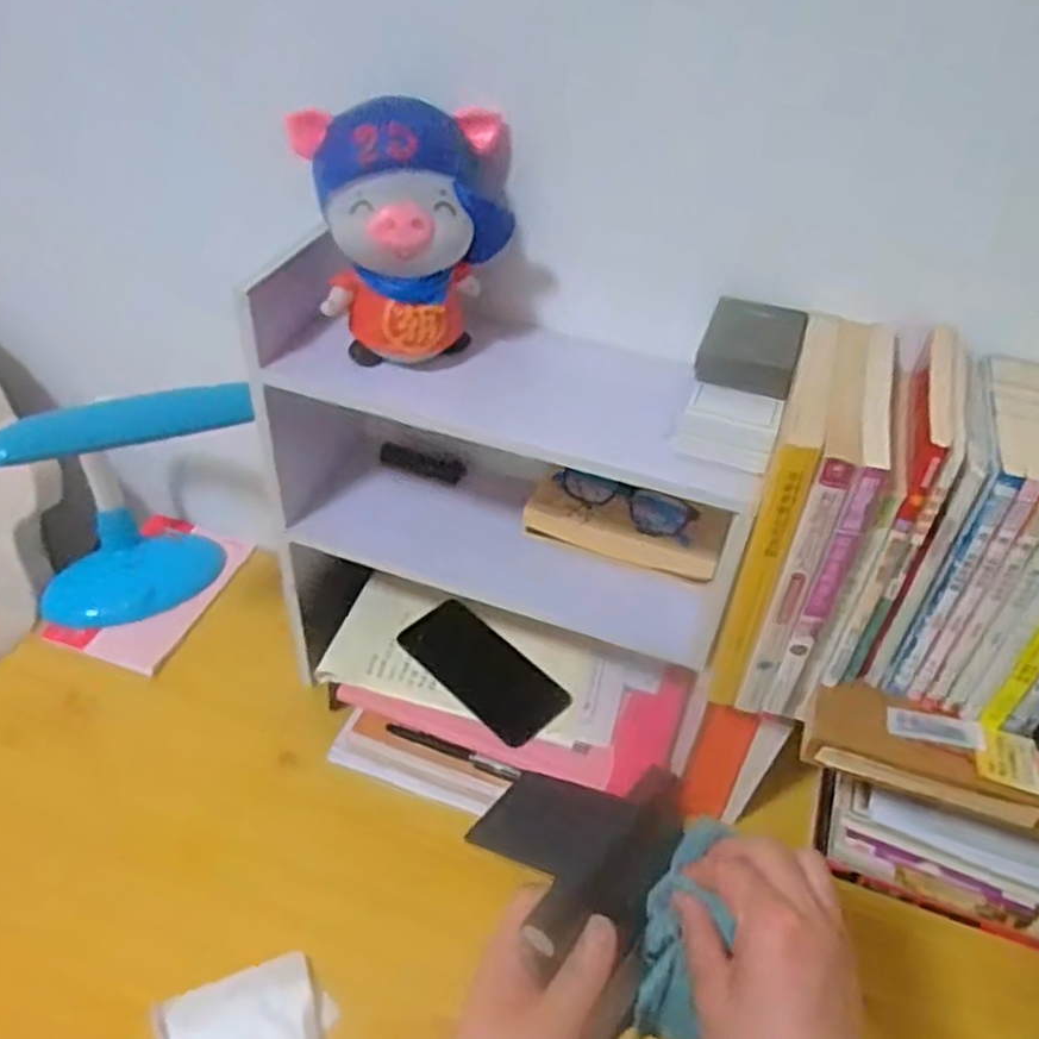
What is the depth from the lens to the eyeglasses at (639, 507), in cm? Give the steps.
Opposite edges: (553, 476), (697, 521)
True size parallel to the image plane ≈ 12.9 cm
Size in the image = √((697 - 553)² + (521 - 476)²) = 151 px
Focal length ≈ 860 px
Depth = focal length · true size / size in the image = 860 · 12.9 / 151 = 73.5 cm
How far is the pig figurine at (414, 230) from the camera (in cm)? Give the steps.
Opposite edges: (400, 95), (400, 364)
True size parallel to the image plane ≈ 19.3 cm
Size in the image = 364 - 95 = 269 px
Depth = focal length · true size / size in the image = 860 · 19.3 / 269 = 61.7 cm
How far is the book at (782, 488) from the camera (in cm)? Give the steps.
Opposite edges: (834, 318), (722, 704)
True size parallel to the image plane ≈ 29.2 cm
Size in the image = √((834 - 722)² + (704 - 318)²) = 402 px
Depth = focal length · true size / size in the image = 860 · 29.2 / 402 = 62.5 cm
